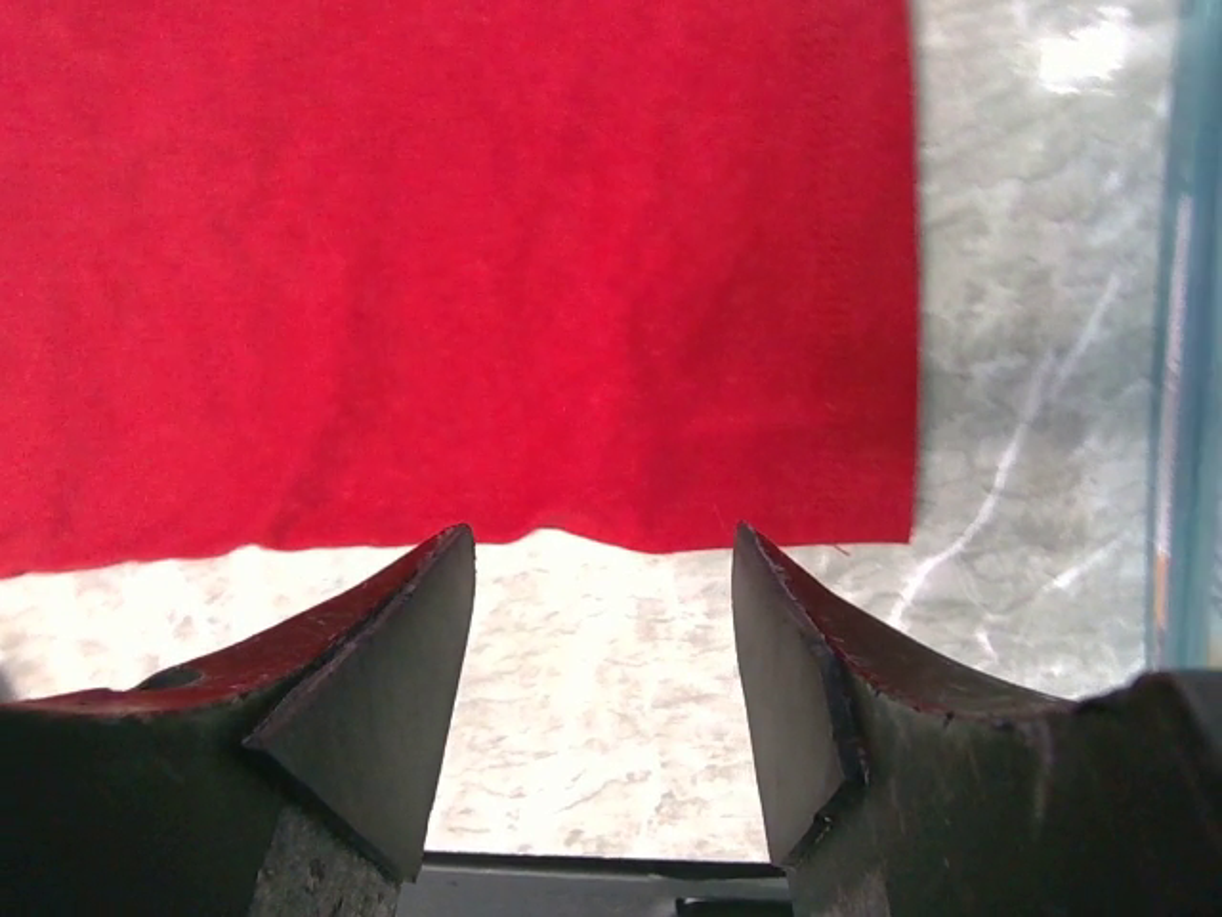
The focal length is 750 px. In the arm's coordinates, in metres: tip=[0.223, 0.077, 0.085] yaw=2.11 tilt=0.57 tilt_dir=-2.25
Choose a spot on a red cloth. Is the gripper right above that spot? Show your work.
Red cloth: at (367, 272)
Where the gripper would land: (667, 433)
Offset right in the image ≈ -0.089 m
Offset up in the image ≈ 0.045 m
Image right, in the arm's axes = (cos(yaw), sin(yaw)) = (cos(2.11), sin(2.11)) = (-0.513, 0.858)
Image up, in the arm's axes = (-sin(yaw), cos(yaw)) = (-0.858, -0.513)
Move = offset right × image right + offset up × image up = -0.089 × (-0.513, 0.858) + 0.045 × (-0.858, -0.513) = (0.007, -0.099) m
New position = tip + move = (0.223, 0.077) + (0.007, -0.099) = (0.230, -0.022) m
Length of the move = √(0.007² + (-0.099)²) = 0.099 m
Lined up (within 0.02 m)? 0.099 ≥ 0.02, so no
